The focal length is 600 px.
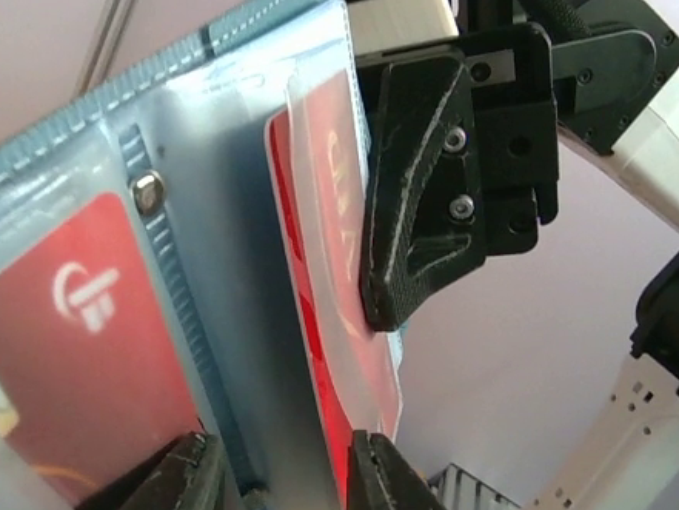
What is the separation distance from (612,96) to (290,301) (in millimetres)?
215

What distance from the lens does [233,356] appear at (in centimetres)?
9.6

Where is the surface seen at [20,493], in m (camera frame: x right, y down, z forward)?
(-0.035, 0.027, 0.063)

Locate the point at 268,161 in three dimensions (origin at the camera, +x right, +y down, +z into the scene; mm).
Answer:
(-11, -14, 90)

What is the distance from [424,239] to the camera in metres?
0.182

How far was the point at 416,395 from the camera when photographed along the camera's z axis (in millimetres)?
843

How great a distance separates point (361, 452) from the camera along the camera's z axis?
86 millimetres

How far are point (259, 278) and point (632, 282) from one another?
0.747 metres

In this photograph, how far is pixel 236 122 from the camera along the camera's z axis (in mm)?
86

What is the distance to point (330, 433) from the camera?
109 mm

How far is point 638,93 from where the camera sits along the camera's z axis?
0.870ft

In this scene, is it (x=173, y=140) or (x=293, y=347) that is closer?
(x=173, y=140)

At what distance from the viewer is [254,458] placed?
10.7 cm

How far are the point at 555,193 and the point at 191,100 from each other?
15.0 centimetres

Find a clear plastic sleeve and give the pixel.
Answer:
[307, 495]

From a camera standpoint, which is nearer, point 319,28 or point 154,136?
point 154,136
